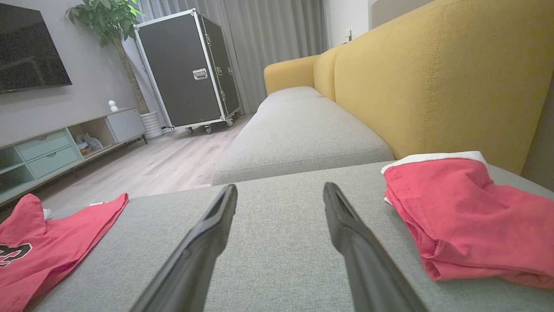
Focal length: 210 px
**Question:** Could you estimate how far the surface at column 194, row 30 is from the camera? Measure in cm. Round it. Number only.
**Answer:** 219

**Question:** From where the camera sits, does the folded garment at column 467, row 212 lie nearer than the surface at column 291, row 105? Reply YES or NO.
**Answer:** YES

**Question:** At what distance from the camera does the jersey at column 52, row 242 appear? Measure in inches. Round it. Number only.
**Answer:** 14

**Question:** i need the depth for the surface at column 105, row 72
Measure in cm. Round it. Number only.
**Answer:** 266

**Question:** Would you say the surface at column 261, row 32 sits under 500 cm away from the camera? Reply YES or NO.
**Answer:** YES

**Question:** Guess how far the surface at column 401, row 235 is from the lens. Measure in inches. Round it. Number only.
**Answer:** 10

